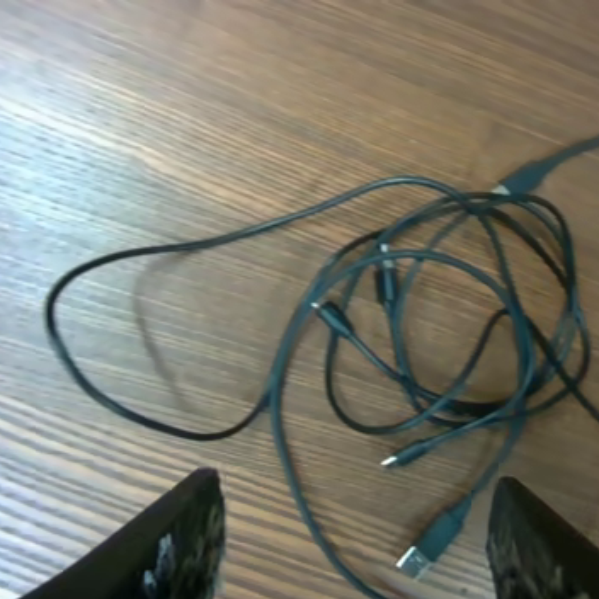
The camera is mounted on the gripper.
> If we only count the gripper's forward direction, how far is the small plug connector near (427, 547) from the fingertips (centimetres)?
roughly 12.9 centimetres
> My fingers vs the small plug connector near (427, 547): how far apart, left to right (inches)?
1.3 inches to the right
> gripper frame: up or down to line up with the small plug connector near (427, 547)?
down
